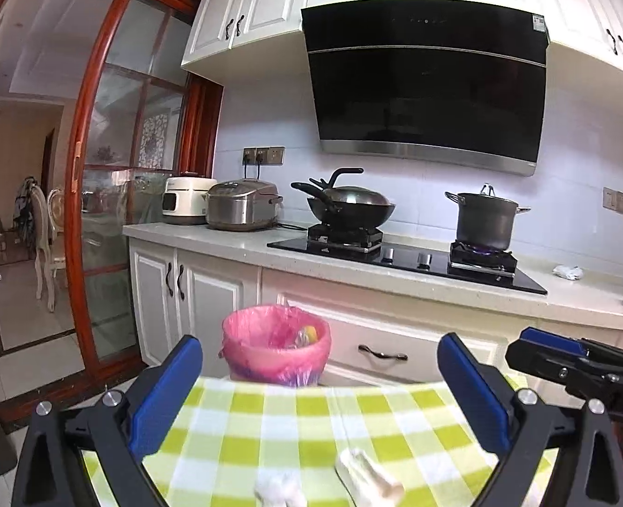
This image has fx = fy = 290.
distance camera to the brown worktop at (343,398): not visible
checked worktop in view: yes
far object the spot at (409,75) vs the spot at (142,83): the spot at (142,83)
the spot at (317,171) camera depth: 130.8 centimeters
